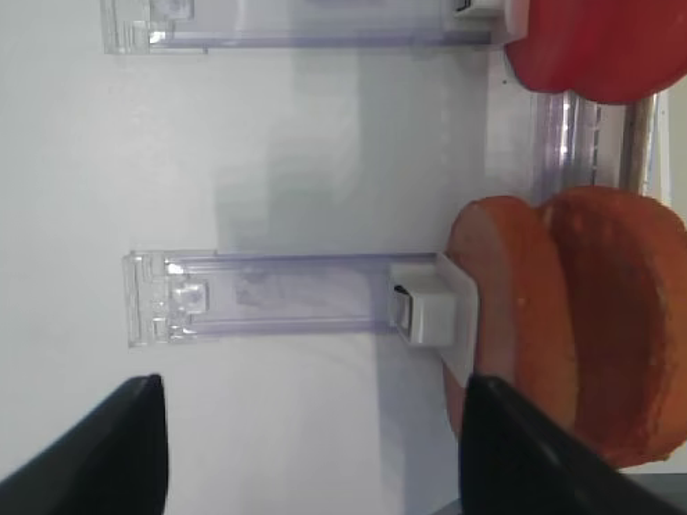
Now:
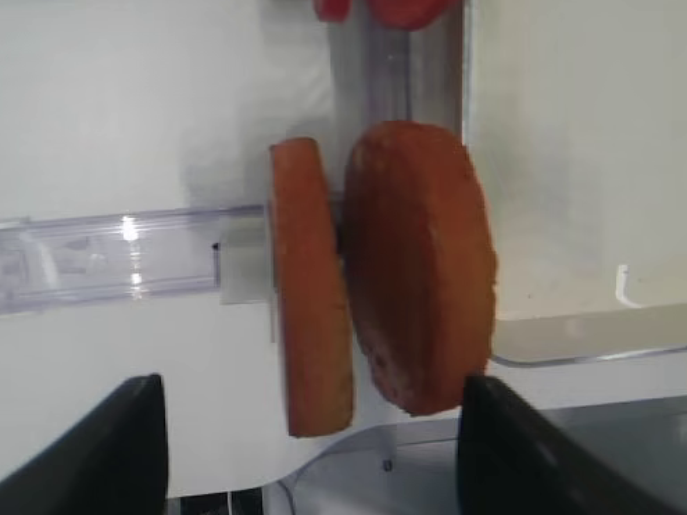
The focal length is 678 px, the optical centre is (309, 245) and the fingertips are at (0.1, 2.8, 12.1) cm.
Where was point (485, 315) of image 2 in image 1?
out of view
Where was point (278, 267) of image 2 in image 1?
[510, 315]
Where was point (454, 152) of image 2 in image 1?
[672, 220]
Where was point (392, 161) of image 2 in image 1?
[600, 224]
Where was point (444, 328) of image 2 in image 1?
[665, 386]
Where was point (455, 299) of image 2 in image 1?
[679, 359]
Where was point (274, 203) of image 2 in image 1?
[506, 255]
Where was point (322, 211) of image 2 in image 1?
[557, 266]
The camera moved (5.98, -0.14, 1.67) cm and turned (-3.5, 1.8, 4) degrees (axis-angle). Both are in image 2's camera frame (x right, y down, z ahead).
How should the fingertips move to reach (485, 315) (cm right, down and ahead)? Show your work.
Match in image 1: out of view, so can't triangulate
Depth by eye ≈ 18.1 cm
Right of the camera = (x − centre x) × depth / focal length = (485 − 309) × 18.1 / 678 = 4.7 cm
Down from the camera = (y − centre y) × depth / focal length = (315 − 245) × 18.1 / 678 = 1.9 cm
Offset = (right, down, depth) − fingertips = (4.7, 1.9, 18.1) − (0.1, 2.8, 12.1) = (4.6, -0.9, 6.0) cm
If I closed now, would that point be between the fingertips? no
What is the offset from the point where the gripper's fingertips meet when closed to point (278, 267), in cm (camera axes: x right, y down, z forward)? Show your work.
Match in image 1: (510, 315)
Lens distortion: small
Corrected for the turn = (510, 315) rotated by (3.5, -1.8, -4) degrees = (489, 260)
Parallax in x = 489 − 278 = 211 px
Pixels from centre = 489 − 309 = 180 px
Depth = (focal length × move right − pixels from centre × move ahead) / parallax = (678 × 5.98 − 180 × 1.67) / 211 = (4054.44 − 300.6) / 211 = 3753.84 / 211 = 17.8 cm
Right of the camera = (x − centre x) × depth / focal length = (278 − 309) × 17.8 / 678 = -0.8 cm
Down from the camera = (y − centre y) × depth / focal length = (267 − 245) × 17.8 / 678 = 0.6 cm
Offset = (right, down, depth) − fingertips = (-0.8, 0.6, 17.8) − (0.1, 2.8, 12.1) = (-0.9, -2.2, 5.7) cm
If I closed now, would that point be between the fingertips? no
